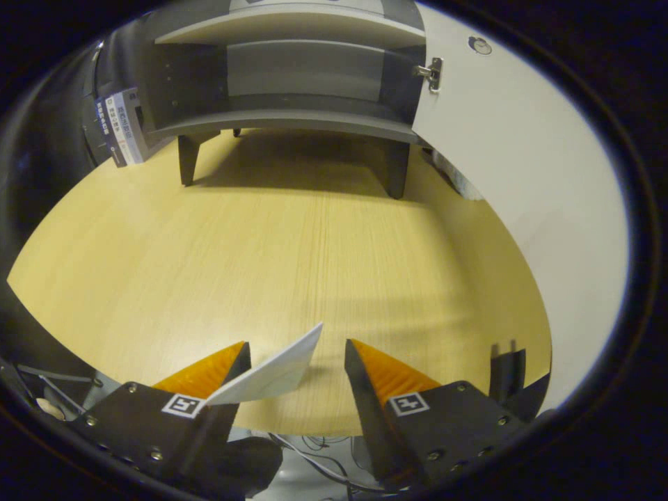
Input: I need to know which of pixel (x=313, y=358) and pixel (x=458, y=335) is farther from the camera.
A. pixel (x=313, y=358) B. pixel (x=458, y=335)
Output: B. pixel (x=458, y=335)
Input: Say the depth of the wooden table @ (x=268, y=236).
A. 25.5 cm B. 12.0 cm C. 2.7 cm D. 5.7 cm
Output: A. 25.5 cm
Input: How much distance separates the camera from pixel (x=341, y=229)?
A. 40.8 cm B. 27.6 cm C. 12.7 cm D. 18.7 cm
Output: B. 27.6 cm
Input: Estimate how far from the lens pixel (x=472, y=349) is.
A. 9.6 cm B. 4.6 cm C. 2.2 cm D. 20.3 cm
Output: D. 20.3 cm
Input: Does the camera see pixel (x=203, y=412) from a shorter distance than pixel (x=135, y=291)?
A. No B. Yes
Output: B. Yes
